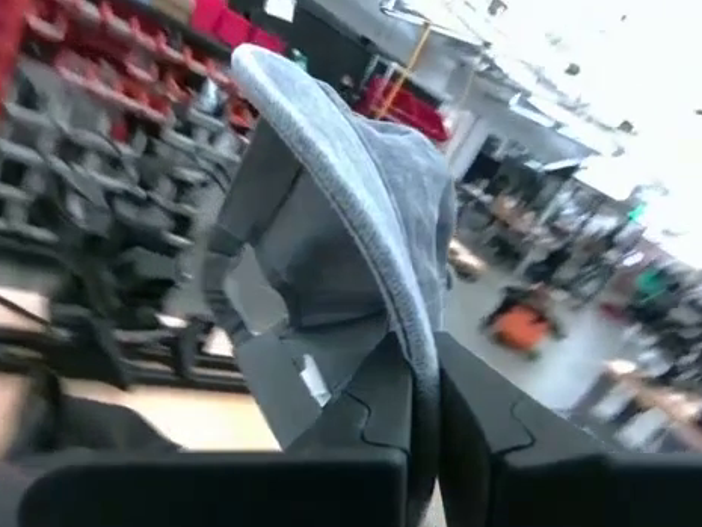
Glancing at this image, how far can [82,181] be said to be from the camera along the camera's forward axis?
76.6cm

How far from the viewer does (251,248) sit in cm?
15.1

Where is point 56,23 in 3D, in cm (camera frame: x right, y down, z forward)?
(-117.2, -95.7, 196.9)

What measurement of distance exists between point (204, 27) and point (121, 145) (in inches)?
24.78

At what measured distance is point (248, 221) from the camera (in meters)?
0.149

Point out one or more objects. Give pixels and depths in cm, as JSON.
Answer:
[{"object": "hat", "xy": [349, 206], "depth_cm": 9.2}]

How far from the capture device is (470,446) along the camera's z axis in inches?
2.68

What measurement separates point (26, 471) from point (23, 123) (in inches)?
81.52

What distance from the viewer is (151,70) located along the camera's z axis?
2.097 meters

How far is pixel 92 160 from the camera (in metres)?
2.145

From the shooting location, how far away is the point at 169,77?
6.982 ft

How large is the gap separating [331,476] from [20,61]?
250.7 centimetres

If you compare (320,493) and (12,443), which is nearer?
(320,493)

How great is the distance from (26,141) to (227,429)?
1935mm

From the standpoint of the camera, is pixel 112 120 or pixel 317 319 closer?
pixel 317 319

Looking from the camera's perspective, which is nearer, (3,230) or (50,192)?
(50,192)

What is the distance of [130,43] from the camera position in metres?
2.028

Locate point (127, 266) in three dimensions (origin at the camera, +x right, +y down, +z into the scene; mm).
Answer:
(-250, 3, 553)
